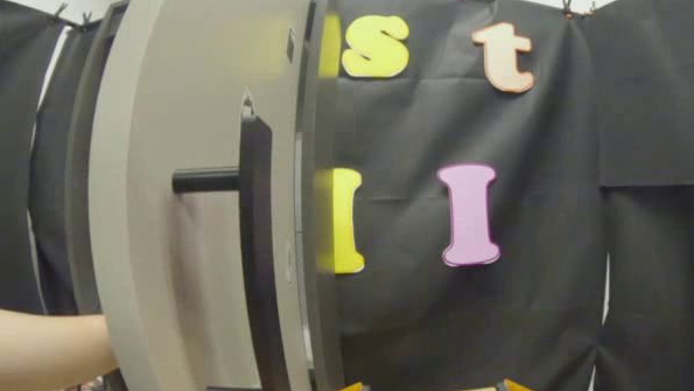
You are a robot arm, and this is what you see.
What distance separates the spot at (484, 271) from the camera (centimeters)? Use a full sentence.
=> The spot at (484, 271) is at a depth of 91.9cm.
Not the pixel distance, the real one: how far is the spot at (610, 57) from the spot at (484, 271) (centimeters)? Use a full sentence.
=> The segment joining the spot at (610, 57) and the spot at (484, 271) has a length of 78.2cm.
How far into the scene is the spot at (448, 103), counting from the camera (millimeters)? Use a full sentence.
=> The estimated depth of the spot at (448, 103) from the camera is 955mm.
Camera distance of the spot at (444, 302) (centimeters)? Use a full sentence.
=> The distance between the lens and the spot at (444, 302) is 93.0cm.
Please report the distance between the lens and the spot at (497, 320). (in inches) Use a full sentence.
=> The distance from the camera to the spot at (497, 320) is 35.8in.
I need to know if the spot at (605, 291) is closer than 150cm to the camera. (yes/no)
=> Yes.
